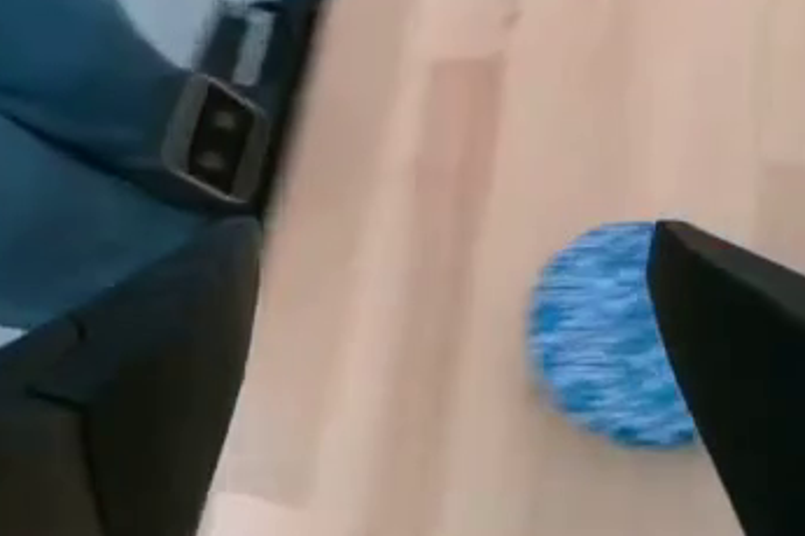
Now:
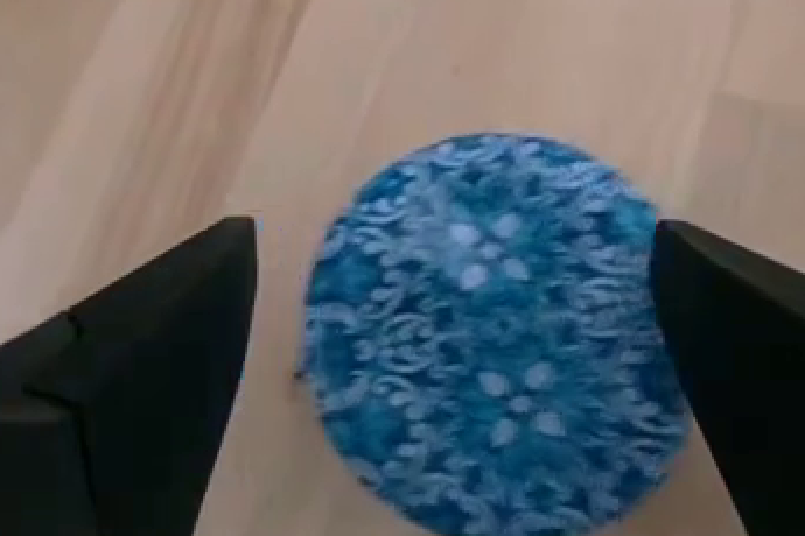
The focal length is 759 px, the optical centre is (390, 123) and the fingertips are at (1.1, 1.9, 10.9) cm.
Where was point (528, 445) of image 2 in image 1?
[663, 390]
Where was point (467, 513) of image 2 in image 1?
[642, 429]
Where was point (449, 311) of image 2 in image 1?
[605, 326]
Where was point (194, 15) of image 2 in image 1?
[422, 191]
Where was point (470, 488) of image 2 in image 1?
[640, 416]
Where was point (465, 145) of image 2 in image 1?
[599, 233]
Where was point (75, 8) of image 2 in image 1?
[350, 202]
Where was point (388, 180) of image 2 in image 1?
[559, 261]
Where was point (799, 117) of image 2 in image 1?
out of view
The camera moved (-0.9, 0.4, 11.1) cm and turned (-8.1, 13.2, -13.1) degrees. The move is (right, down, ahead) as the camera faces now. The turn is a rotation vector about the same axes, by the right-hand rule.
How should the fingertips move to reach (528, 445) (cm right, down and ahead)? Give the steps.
Match in image 1: (663, 390)
Lens distortion: small
With the camera's turn undone = (663, 390) rotated by (8.1, -13.2, 13.1) degrees = (423, 297)
Parallax in y = 297 − 445 = -148 px
Pixels from centre = 297 − 123 = 174 px
Depth = (focal length × move down − pixels from centre × move ahead) ÷ parallax = (759 × 0.4 − 174 × 11.1) ÷ (-148) = (303.6 − 1931.4) ÷ (-148) = -1627.8 ÷ (-148) = 11.0 cm
Right of the camera = (x − centre x) × depth ÷ focal length = (528 − 390) × 11.0 ÷ 759 = 2.0 cm
Down from the camera = (y − centre y) × depth ÷ focal length = (445 − 123) × 11.0 ÷ 759 = 4.7 cm
Offset = (right, down, depth) − fingertips = (2.0, 4.7, 11.0) − (1.1, 1.9, 10.9) = (0.9, 2.8, 0.1) cm
Would closing now pinch that exact spot? no
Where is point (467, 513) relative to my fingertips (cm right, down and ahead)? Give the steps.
Match in image 1: (642, 429)
Lens distortion: small
With the camera's turn undone = (642, 429) rotated by (8.1, -13.2, 13.1) degrees = (396, 327)
Parallax in y = 327 − 513 = -186 px
Pixels from centre = 327 − 123 = 204 px
Depth = (focal length × move down − pixels from centre × move ahead) ÷ parallax = (759 × 0.4 − 204 × 11.1) ÷ (-186) = (303.6 − 2264.4) ÷ (-186) = -1960.8 ÷ (-186) = 10.5 cm
Right of the camera = (x − centre x) × depth ÷ focal length = (467 − 390) × 10.5 ÷ 759 = 1.1 cm
Down from the camera = (y − centre y) × depth ÷ focal length = (513 − 123) × 10.5 ÷ 759 = 5.4 cm
Offset = (right, down, depth) − fingertips = (1.1, 5.4, 10.5) − (1.1, 1.9, 10.9) = (0.0, 3.5, -0.4) cm
Would closing now pinch that exact spot? no
